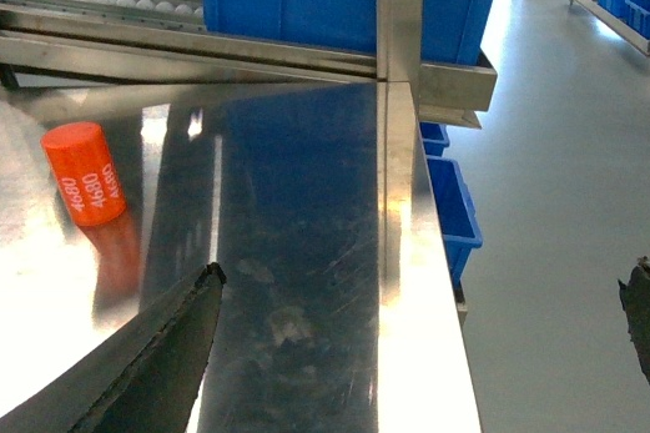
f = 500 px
Centering the tool tip on the capacitor calls for a sideways translation of 261 millimetres left.
The axial distance from the jaws to the capacitor is 283 millimetres.
